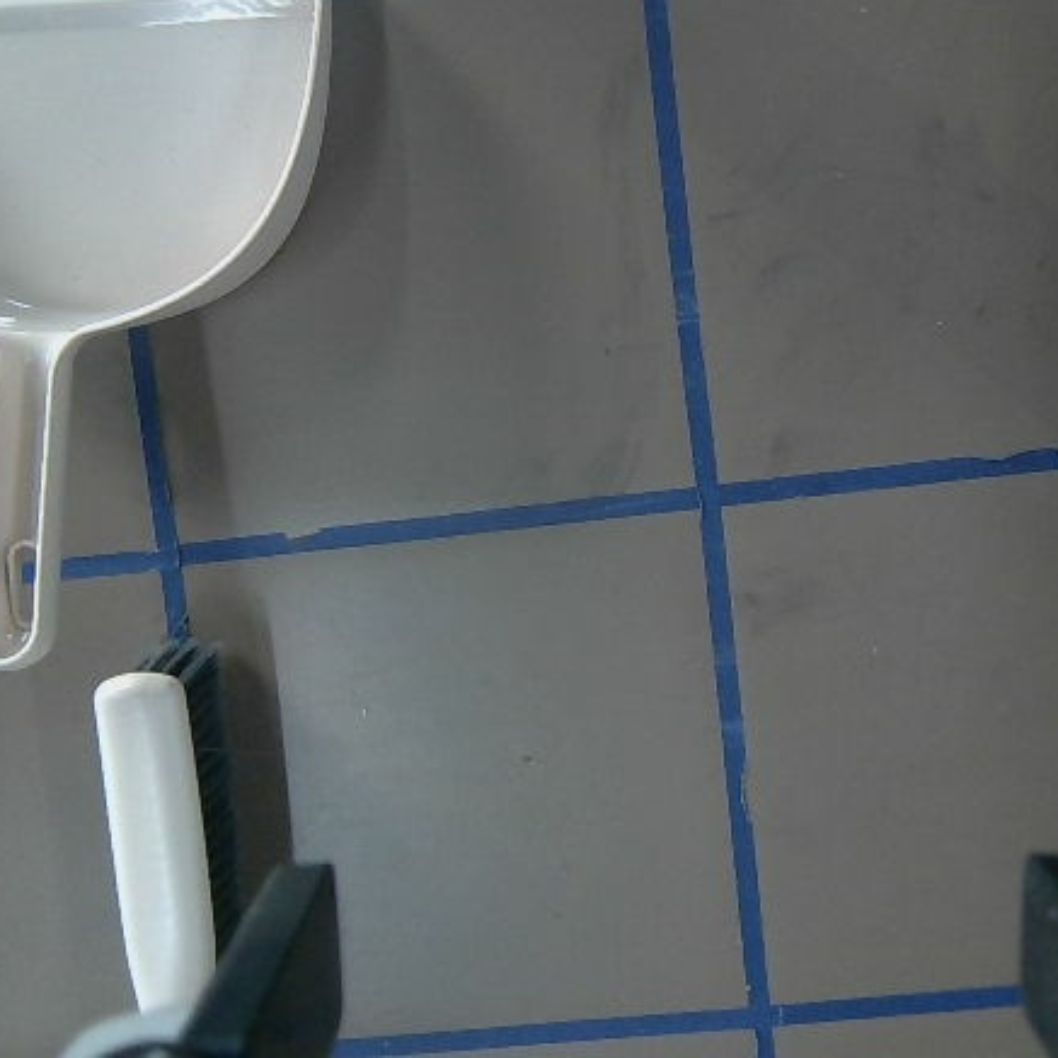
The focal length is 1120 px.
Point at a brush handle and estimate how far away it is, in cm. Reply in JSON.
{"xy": [141, 708], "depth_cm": 45.6}
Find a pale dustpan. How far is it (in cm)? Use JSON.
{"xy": [61, 156], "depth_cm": 49.5}
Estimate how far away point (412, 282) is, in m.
0.492
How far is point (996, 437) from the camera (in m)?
0.483
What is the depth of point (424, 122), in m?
0.486
